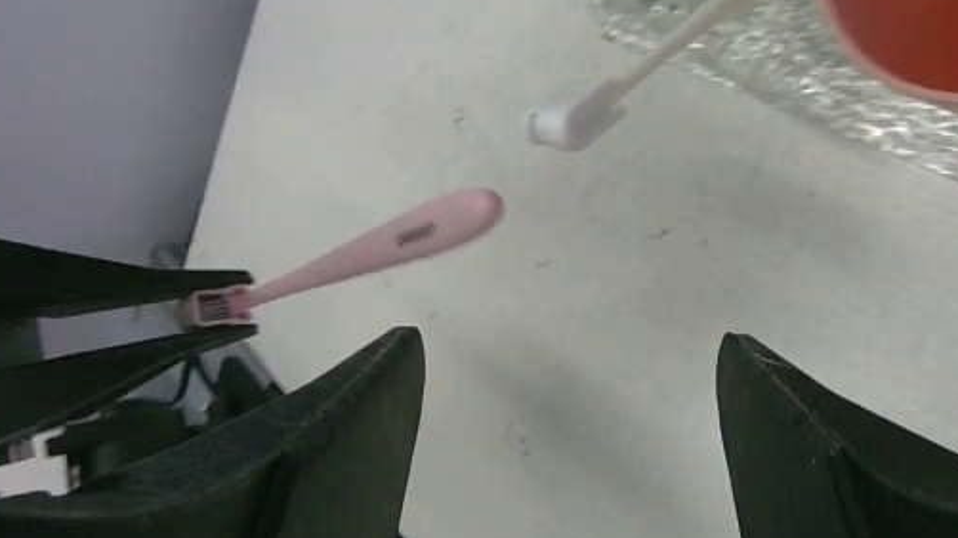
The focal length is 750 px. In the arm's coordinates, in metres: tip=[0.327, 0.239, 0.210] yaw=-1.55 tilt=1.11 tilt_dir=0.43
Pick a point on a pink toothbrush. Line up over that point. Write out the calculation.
Pink toothbrush: pixel (443, 224)
Spot straight below the gripper: (884, 341)
Offset right in the image ≈ -0.069 m
Offset up in the image ≈ 0.034 m
Image right, in the arm's axes = (cos(yaw), sin(yaw)) = (cos(-1.55), sin(-1.55)) = (0.021, -1.000)
Image up, in the arm's axes = (-sin(yaw), cos(yaw)) = (1.000, 0.021)
Move = offset right * image right + offset up * image up = -0.069 * (0.021, -1.000) + 0.034 * (1.000, 0.021) = (0.033, 0.070) m
Target = tip + move = (0.327, 0.239) + (0.033, 0.070) = (0.360, 0.309) m
Length of the move = sqrt(0.033^2 + 0.070^2) = 0.077 m
Lined up before moving (within 0.02 m)? 0.077 >= 0.02, so no
